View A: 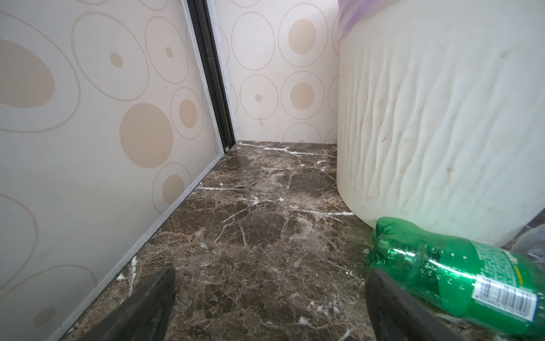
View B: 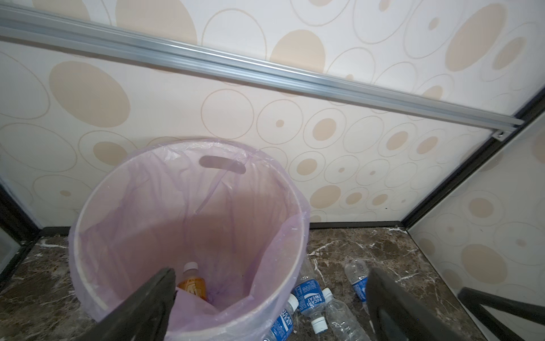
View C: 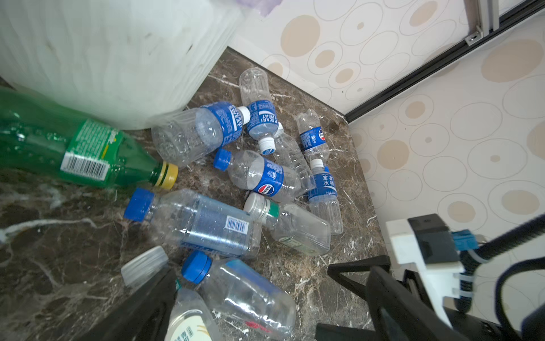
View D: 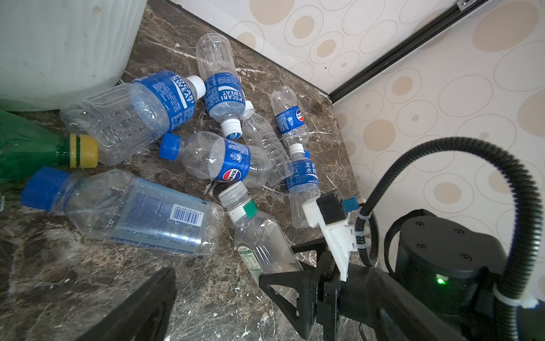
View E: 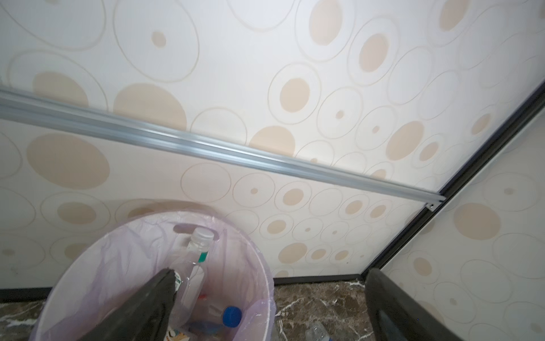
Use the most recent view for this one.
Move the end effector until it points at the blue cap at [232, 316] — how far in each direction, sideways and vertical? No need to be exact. 68 mm to the left and 298 mm down
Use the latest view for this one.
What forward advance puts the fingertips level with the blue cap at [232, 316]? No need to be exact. 143 mm
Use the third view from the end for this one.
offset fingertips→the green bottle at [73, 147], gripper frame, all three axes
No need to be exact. 170 mm to the left, 30 mm up and 99 mm forward
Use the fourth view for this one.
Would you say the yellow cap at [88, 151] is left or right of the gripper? left
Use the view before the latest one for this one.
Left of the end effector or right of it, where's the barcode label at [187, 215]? left
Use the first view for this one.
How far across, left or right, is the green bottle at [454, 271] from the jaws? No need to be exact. 144 mm to the right
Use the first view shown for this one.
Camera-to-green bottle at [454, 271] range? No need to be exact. 147 mm
